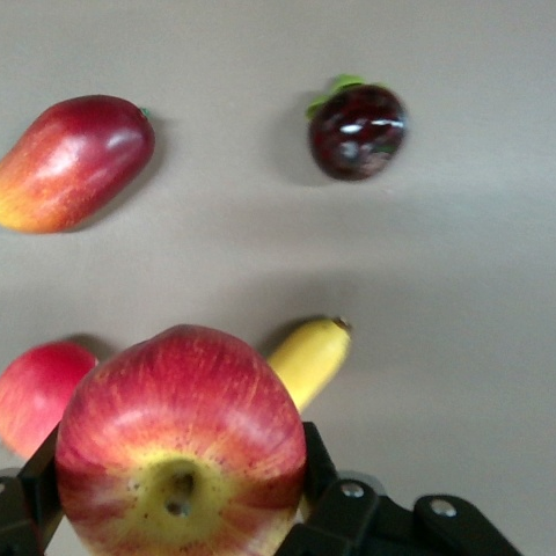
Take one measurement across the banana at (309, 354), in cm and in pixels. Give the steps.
Actual size ≈ 4.1 cm
Edges: (289, 336), (332, 376)
Apparent size = √((332 − 289)² + (376 − 336)²) = 59 px
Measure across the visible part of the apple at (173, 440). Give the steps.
Actual size ≈ 6.7 cm
Edges: (57, 440), (304, 440)
Apparent size = 304 − 57 = 247 px
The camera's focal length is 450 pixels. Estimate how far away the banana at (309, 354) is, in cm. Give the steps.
Depth = focal length × actual size ÷ apparent size = 450 × 4.1 ÷ 59 = 31.3 cm
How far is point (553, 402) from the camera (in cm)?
34.3
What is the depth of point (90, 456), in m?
0.11
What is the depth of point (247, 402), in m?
0.11
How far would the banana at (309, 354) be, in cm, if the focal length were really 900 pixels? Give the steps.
Depth = focal length × actual size ÷ apparent size = 900 × 4.1 ÷ 59 = 62.5 cm
